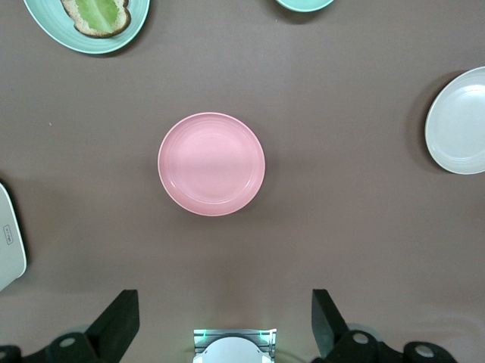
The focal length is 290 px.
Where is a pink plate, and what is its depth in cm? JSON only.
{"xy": [211, 165], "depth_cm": 56.8}
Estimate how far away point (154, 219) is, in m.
0.601
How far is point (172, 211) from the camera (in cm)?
59.7
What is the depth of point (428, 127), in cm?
54.2
